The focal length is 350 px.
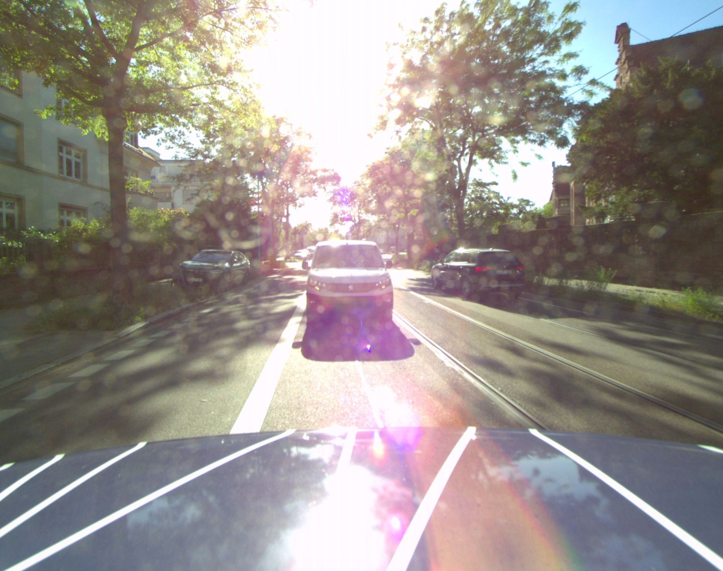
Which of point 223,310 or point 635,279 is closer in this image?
point 223,310

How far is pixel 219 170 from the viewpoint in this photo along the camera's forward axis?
20.7 meters

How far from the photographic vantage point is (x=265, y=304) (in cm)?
1121

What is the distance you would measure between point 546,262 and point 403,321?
12.0 metres

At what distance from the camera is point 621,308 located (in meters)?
9.09

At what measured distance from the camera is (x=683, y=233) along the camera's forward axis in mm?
10583

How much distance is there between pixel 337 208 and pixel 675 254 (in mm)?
69871

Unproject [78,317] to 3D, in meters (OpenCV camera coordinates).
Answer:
(-5.96, 0.66, 7.32)

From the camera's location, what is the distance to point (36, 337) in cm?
652

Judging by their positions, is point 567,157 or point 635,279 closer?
point 635,279

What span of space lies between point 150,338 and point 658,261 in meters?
14.5

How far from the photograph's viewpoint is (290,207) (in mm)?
42892

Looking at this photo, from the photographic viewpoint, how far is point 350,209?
7852 cm

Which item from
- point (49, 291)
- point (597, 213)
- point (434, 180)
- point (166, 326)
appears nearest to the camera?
point (166, 326)

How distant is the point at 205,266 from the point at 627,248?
1520 cm

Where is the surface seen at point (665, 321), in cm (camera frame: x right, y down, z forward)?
(652, 74, 783)

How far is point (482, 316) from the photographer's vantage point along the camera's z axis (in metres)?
8.92

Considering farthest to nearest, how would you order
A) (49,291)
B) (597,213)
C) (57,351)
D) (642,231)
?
(597,213), (642,231), (49,291), (57,351)

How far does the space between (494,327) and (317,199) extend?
3599cm

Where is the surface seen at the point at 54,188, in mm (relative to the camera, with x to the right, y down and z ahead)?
(-14817, -4663, 16130)

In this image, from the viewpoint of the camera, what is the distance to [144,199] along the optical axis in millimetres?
22018

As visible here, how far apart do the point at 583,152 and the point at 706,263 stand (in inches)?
353
